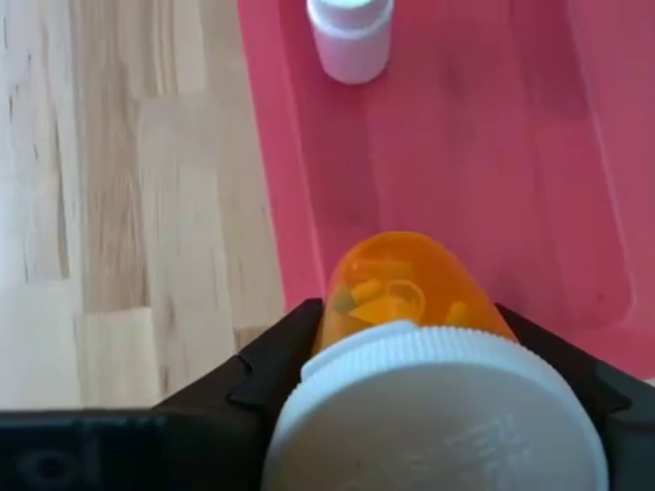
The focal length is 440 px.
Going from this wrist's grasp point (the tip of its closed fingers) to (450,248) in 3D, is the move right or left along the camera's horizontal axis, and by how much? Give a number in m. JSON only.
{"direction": "right", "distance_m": 0.048}

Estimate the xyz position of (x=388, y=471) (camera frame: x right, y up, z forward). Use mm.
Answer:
(8, -31, 60)

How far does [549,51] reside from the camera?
0.790 ft

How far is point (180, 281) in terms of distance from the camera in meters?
0.255

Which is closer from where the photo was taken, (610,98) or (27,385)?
(610,98)

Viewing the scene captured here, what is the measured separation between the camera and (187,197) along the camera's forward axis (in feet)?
0.846

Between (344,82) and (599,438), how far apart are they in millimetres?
226

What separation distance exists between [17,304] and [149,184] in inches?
3.94

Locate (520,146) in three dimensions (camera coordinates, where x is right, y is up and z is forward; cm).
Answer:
(10.9, 5.6, 23.9)

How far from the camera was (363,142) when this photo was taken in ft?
0.816

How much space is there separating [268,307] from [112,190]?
0.112 meters

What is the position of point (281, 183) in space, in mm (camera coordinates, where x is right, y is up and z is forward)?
(-25, 35, 252)

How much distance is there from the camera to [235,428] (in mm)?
54

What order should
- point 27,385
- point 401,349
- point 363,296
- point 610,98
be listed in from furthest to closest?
point 27,385, point 610,98, point 363,296, point 401,349

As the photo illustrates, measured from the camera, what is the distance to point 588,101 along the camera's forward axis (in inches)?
9.32

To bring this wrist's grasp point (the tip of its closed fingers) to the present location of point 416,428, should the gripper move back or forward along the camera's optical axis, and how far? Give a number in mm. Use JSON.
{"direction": "back", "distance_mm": 50}

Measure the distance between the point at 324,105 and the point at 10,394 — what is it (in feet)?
0.782

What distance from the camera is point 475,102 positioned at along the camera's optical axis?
0.799 ft

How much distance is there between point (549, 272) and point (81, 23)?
305mm

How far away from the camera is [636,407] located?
0.056m

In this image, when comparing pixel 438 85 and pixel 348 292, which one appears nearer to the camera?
pixel 348 292

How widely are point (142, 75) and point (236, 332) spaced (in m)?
0.157

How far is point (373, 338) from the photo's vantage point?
63 millimetres

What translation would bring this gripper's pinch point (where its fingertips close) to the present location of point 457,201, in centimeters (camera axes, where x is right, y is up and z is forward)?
(5.2, 4.5, 13.3)

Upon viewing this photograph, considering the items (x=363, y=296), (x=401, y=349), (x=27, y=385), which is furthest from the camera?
(x=27, y=385)

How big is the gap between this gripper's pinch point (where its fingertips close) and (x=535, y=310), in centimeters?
15.7

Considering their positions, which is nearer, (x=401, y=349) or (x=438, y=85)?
(x=401, y=349)
